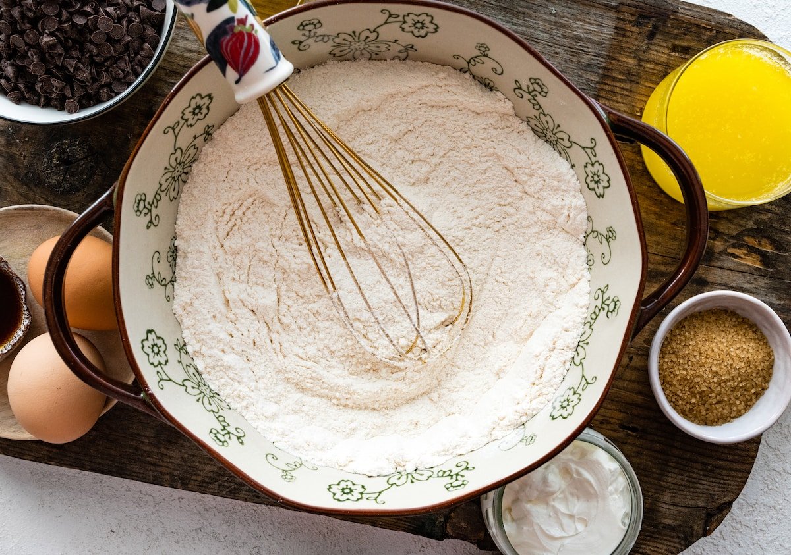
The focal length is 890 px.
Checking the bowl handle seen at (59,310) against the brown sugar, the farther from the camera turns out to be the brown sugar.
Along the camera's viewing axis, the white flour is 43.6 centimeters out.
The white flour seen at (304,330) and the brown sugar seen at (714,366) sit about 20.2 centimeters from each other.
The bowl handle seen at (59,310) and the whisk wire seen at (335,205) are 13.5 centimeters apart.
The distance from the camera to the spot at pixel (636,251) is 39.6 centimeters.
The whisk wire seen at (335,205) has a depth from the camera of 43.0 centimeters.
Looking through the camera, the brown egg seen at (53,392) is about 41.1 centimeters away.
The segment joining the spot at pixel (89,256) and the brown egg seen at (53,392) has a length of 6.5 centimeters.
